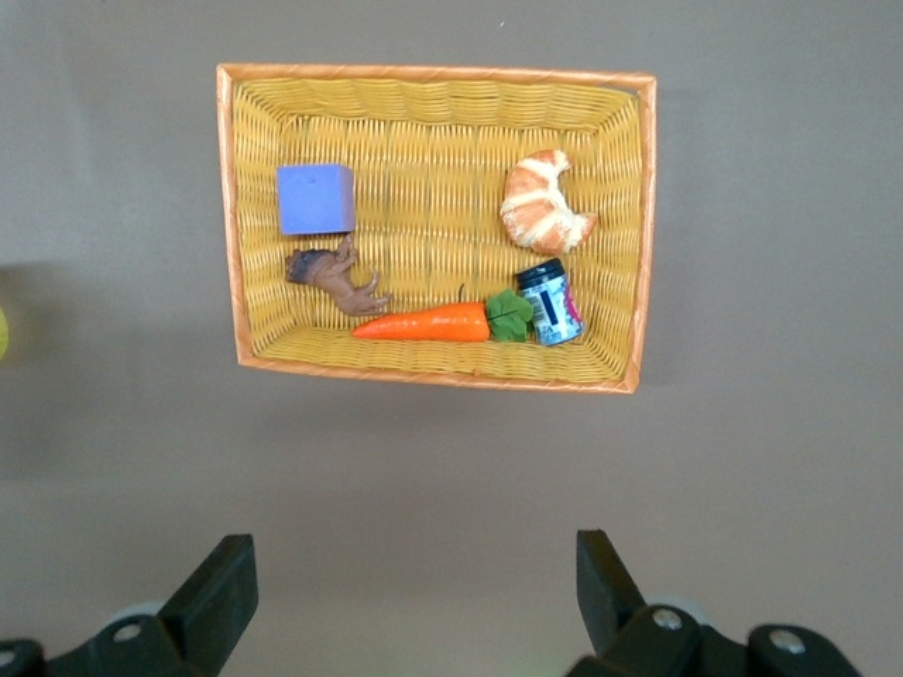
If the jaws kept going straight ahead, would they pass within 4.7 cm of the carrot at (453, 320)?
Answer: Yes
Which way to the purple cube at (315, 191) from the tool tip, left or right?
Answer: Left
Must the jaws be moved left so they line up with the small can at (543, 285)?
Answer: No
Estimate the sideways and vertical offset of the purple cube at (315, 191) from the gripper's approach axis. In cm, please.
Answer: 11.6 cm left; 15.8 cm up
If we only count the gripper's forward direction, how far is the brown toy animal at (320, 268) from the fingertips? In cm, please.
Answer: 40.1 cm
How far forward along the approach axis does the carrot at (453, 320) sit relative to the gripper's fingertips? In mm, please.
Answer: 396 mm
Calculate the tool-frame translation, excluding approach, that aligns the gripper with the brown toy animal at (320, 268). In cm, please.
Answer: 12.1 cm left; 8.7 cm up
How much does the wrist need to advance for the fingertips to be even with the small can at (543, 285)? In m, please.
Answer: 0.370 m
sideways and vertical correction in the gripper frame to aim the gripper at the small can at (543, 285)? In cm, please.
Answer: 9.9 cm right; 7.0 cm up
